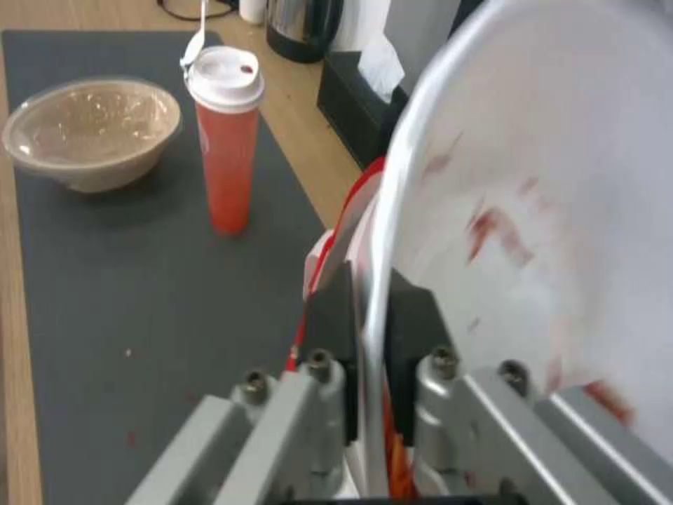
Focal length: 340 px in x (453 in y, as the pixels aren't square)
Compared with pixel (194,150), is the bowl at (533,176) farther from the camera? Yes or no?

No

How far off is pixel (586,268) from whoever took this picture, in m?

0.197 meters

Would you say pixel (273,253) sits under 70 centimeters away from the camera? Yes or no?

Yes

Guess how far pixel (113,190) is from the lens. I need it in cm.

50.9 centimeters

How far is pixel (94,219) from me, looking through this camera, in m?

0.475 meters

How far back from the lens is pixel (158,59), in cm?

70.7 centimeters

